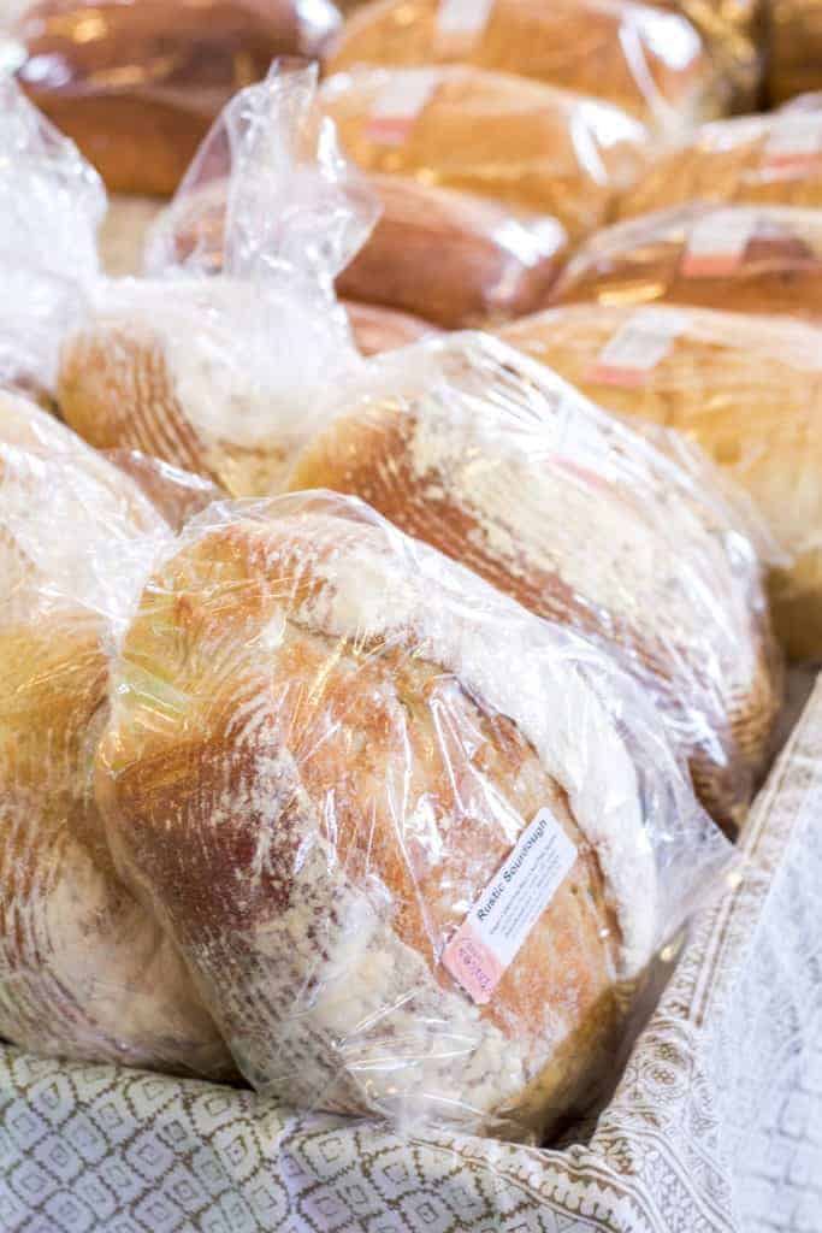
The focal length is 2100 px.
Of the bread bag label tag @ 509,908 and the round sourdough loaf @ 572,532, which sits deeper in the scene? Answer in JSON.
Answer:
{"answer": "round sourdough loaf"}
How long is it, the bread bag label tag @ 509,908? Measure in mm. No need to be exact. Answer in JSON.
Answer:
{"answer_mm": 68}
